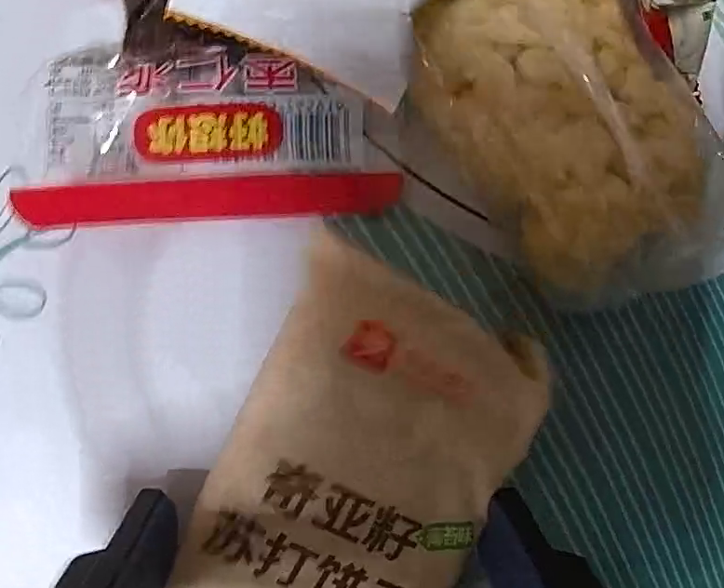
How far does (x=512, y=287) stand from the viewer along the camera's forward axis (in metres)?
0.136

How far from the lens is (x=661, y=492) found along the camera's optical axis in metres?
0.135

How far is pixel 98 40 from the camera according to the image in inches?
5.13

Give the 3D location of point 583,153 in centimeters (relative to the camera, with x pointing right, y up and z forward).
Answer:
(4.6, 3.0, 11.1)

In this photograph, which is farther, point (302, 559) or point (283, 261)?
point (283, 261)

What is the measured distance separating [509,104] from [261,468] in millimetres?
89

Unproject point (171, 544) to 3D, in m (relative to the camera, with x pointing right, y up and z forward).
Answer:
(-0.039, -0.051, 0.105)

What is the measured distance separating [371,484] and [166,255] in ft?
0.223

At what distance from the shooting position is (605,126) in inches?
4.44

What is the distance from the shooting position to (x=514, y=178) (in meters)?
0.114

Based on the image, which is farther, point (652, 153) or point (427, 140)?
point (427, 140)

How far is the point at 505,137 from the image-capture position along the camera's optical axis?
0.369 ft

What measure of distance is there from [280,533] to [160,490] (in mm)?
32

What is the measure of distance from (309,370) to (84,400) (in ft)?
0.178

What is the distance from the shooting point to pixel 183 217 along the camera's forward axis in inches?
4.77

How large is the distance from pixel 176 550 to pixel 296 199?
81 millimetres

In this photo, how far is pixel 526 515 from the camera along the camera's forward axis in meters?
0.104

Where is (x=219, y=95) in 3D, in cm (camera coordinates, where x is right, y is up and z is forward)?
(-3.1, 4.5, 12.1)

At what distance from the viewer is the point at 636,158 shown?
11.3 cm

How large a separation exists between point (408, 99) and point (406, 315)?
0.188ft

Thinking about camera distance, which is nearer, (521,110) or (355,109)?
(521,110)
